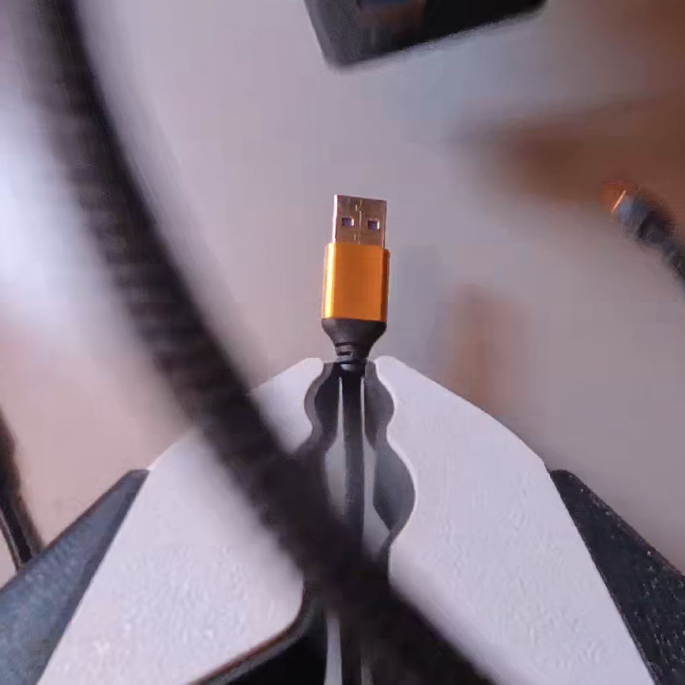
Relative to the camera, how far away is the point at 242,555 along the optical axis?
7.9cm

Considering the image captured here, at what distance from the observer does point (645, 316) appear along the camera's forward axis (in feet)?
0.517

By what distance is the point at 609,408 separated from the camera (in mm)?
152

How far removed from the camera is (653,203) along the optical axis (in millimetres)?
166

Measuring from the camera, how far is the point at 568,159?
173 millimetres
